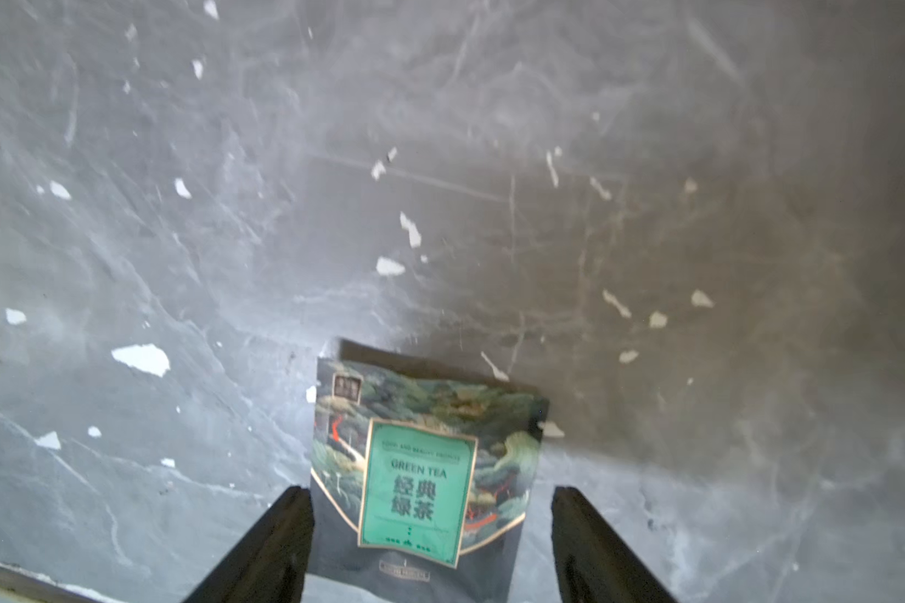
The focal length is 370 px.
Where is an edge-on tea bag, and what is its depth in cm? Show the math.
Position in the image: (422, 448)
Edge pixels: (311, 470), (527, 507)
Apparent size = sqrt((527 - 311)^2 + (507 - 470)^2) = 219 px
Actual size: about 7.9 cm
Depth = focal length * actual size / apparent size = 370 * 7.9 / 219 = 13.3 cm
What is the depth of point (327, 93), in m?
0.119
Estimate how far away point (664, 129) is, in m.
0.105
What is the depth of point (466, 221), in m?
0.119
